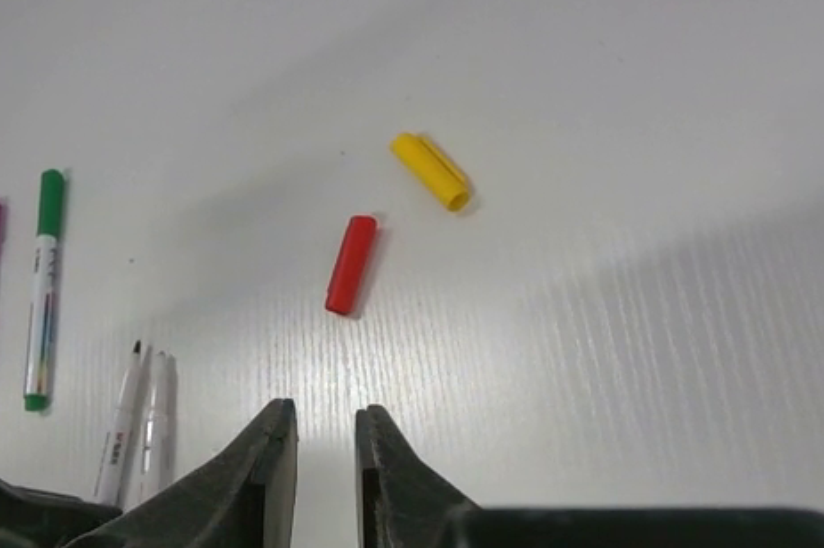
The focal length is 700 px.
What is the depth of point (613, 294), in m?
0.247
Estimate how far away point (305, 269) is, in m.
0.311
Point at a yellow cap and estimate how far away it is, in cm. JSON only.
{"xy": [417, 152], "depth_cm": 28.9}
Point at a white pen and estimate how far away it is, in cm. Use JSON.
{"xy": [109, 490], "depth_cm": 32.6}
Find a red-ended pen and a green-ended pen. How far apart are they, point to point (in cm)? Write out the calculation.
Red-ended pen: pixel (358, 242), depth: about 29.2 cm
Green-ended pen: pixel (52, 187), depth: about 39.9 cm
Offset in the image plane: about 18.1 cm
Depth offset = 39.9 - 29.2 = 10.7 cm
Distance = sqrt(offset in the image plane^2 + depth offset^2) = sqrt(18.1^2 + 10.7^2) = 21.0 cm
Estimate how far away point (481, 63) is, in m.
0.297
